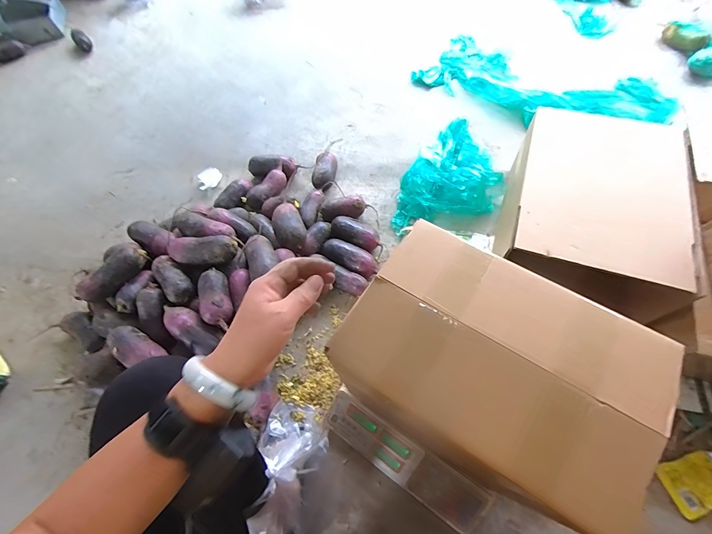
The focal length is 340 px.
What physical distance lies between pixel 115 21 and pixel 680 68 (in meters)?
2.196

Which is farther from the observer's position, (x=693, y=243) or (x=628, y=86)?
(x=628, y=86)

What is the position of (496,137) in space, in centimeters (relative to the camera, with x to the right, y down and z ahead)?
(42.9, -39.5, 106.0)

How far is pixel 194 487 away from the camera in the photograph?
0.911 ft

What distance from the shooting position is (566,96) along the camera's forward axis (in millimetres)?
1039

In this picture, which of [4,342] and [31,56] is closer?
[4,342]

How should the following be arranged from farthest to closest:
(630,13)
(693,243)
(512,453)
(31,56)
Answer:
(31,56) > (630,13) > (693,243) > (512,453)

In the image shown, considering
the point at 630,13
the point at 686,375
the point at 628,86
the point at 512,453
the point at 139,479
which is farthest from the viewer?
the point at 630,13

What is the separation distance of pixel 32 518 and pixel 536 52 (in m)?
1.610

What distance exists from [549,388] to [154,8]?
1.989 metres

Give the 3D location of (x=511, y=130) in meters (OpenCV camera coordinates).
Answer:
(0.474, -0.418, 1.061)

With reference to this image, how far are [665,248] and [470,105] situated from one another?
70.8 centimetres

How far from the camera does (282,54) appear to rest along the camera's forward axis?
123.1 cm

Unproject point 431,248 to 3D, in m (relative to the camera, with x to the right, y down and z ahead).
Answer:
(0.088, -0.022, 0.402)

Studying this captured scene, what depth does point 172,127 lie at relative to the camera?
115.0 centimetres

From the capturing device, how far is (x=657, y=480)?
637 mm

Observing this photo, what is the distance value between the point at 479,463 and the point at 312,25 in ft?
5.053

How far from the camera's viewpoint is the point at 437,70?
3.777 feet

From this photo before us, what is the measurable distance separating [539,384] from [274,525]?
46.6 cm

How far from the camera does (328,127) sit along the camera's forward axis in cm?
110.2

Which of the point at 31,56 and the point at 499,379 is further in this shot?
the point at 31,56

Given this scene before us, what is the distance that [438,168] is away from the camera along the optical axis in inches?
35.55

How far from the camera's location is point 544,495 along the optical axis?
30.7 centimetres
